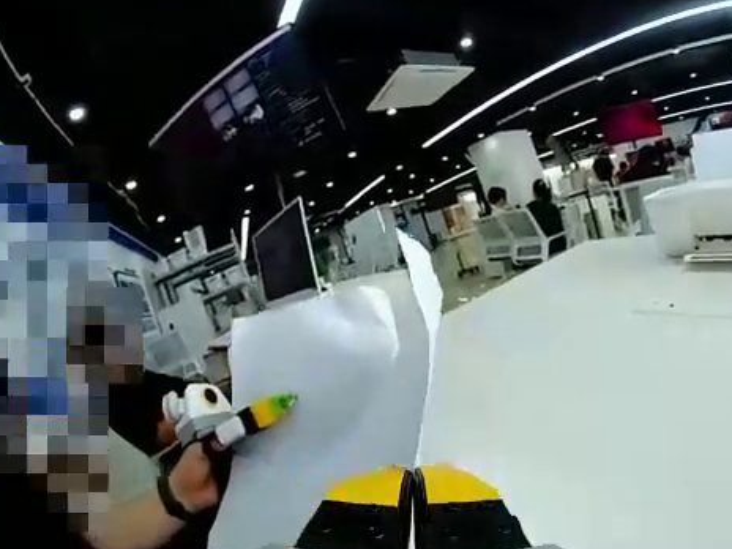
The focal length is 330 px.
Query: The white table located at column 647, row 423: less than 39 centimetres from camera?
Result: Yes
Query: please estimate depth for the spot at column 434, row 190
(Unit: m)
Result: About 5.232 metres
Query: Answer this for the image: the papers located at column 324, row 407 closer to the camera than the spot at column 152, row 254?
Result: Yes
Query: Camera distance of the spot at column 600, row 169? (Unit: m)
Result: About 4.363 metres
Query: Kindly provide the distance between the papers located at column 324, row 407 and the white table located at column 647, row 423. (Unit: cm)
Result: About 29.8 centimetres
